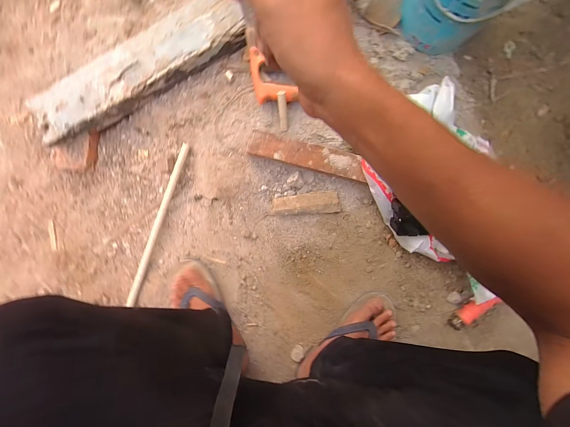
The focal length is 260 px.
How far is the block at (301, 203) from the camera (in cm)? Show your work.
Endpoints: (272, 205), (339, 201)
Real size ≈ 15.0 cm
Size in the image = √((339 − 272)² + (205 − 201)²) = 67 px
Depth = focal length × real size ÷ size in the image = 260 × 15.0 ÷ 67 = 58.2 cm
